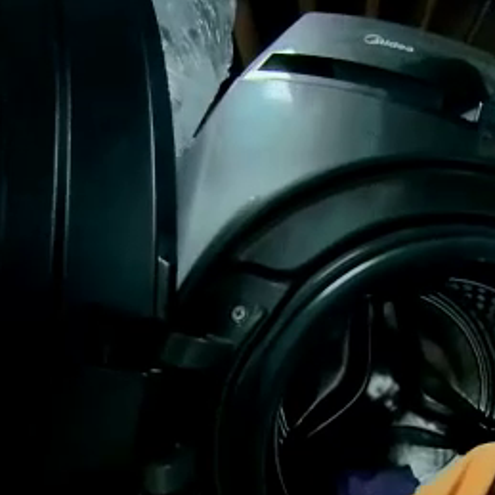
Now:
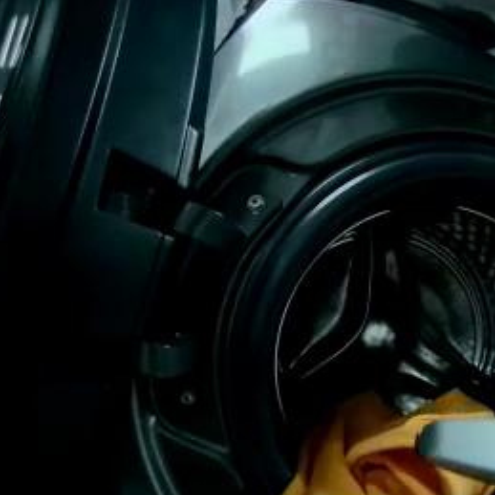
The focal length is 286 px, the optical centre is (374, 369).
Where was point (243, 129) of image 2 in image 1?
[222, 233]
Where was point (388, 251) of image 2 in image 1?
[386, 302]
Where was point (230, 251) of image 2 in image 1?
[219, 365]
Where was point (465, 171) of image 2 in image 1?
[452, 256]
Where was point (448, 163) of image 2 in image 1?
[433, 251]
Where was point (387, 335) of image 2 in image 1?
[391, 386]
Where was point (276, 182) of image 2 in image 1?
[259, 291]
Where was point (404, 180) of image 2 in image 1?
[389, 275]
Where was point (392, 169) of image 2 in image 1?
[376, 265]
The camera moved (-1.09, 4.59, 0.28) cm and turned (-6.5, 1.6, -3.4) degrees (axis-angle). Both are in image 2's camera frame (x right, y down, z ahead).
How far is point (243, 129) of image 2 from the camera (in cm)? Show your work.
Same point in image 1: (222, 233)
Lens distortion: too large to triangulate
Depth ≈ 13.8 cm
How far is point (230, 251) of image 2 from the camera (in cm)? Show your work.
Same point in image 1: (219, 365)
Lens distortion: too large to triangulate
Depth ≈ 15.8 cm
